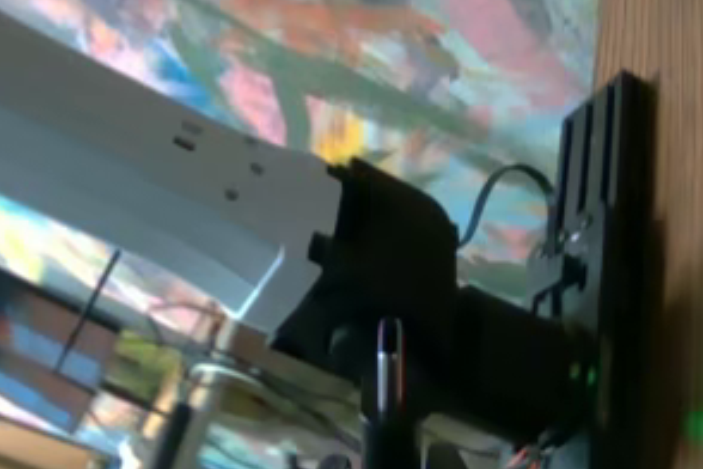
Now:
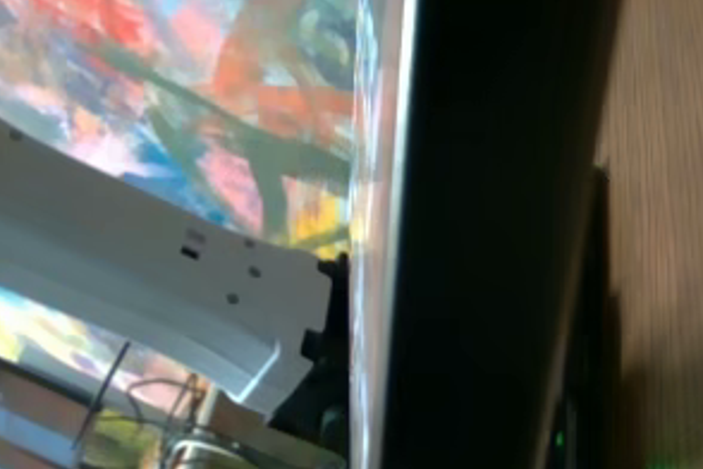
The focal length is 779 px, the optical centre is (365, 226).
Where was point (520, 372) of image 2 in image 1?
on the gripper
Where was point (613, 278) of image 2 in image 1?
[658, 202]
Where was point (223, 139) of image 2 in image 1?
[245, 56]
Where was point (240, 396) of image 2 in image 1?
[240, 310]
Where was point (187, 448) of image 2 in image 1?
[206, 372]
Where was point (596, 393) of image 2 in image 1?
[634, 327]
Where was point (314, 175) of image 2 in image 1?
[339, 96]
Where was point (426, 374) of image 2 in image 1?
on the gripper
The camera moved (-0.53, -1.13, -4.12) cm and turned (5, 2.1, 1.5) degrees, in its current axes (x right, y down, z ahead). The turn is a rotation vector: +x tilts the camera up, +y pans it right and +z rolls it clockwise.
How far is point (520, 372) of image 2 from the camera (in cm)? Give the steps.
Same point in image 1: it moves with the camera, so can't triangulate
Estimated depth ≈ 4.7 cm
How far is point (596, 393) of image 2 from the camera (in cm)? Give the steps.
Same point in image 1: (634, 327)
Lens distortion: small
Corrected for the turn = (634, 327) rotated by (-5, -2.1, -1.5) degrees = (610, 389)
Disparity in x = 610 − 596 = 14 px
Pixels from centre = 610 − 365 = 245 px
Depth = (focal length × move right − pixels from centre × move ahead) / disparity = (779 × (-0.53) − 245 × (-4.12)) / 14 = (-412.87 − (-1009.4)) / 14 = 596.53 / 14 = 42.6 cm
